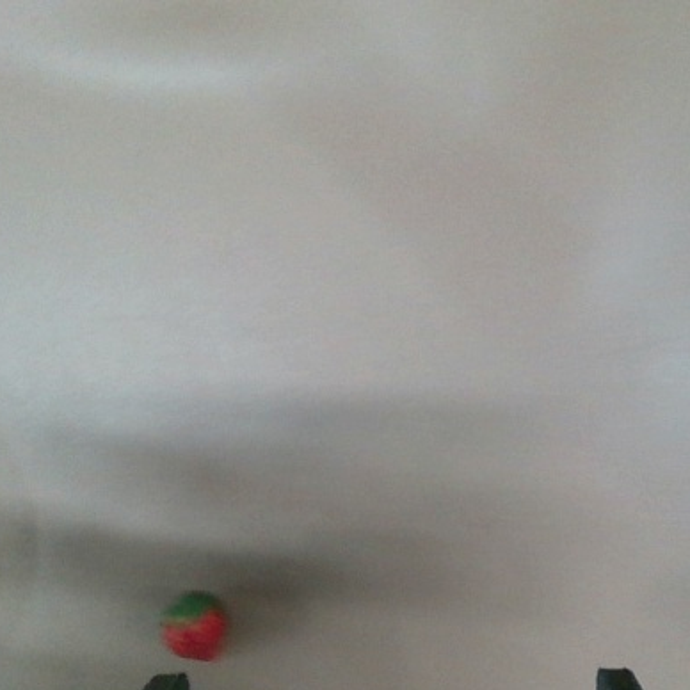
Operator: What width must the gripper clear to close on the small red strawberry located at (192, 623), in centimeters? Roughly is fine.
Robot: I'd estimate 3 centimeters.
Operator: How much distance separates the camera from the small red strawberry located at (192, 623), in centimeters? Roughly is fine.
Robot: Maybe 36 centimeters.
